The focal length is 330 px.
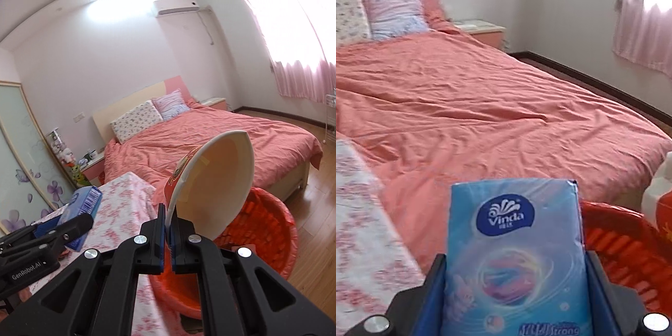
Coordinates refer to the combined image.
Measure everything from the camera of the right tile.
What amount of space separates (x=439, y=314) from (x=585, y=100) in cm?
130.3

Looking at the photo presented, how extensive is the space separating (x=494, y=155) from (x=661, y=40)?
191.9 cm

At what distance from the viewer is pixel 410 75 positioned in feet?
4.676

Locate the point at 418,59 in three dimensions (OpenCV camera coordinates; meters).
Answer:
(-0.445, -0.567, 1.589)

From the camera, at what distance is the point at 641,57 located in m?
2.265

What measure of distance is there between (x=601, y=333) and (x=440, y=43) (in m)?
1.949

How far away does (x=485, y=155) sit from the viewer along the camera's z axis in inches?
34.88

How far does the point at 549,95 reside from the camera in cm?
130.3

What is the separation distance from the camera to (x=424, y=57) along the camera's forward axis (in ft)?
5.326

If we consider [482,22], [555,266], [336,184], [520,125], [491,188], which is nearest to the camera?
[555,266]

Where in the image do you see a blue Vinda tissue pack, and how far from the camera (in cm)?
[516,272], 10.4 cm

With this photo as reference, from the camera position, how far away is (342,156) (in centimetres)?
43.5

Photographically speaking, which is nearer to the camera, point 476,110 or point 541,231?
point 541,231

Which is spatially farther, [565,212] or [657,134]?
[657,134]

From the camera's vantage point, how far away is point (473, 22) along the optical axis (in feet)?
8.238

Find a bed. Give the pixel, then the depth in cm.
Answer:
(435, 109), 114.2 cm

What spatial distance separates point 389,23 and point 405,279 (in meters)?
2.027

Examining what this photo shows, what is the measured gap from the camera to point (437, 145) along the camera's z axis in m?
0.938

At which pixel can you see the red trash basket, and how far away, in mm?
(656, 278), 377 mm

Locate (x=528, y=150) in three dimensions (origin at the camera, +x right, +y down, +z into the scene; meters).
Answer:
(0.070, -0.049, 0.922)
